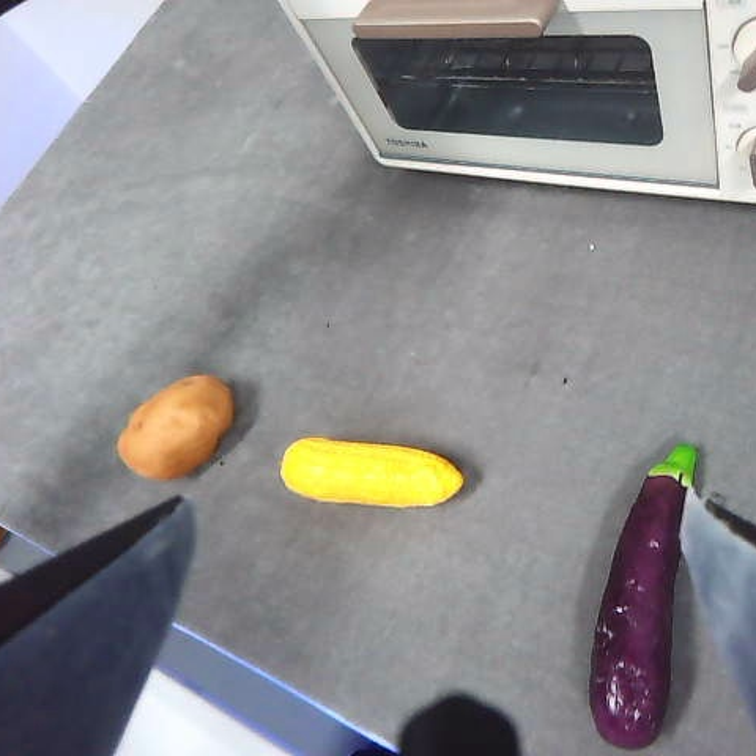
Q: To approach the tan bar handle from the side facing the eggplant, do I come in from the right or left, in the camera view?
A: Right
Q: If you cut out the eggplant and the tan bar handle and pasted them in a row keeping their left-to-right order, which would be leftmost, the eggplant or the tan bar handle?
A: The tan bar handle
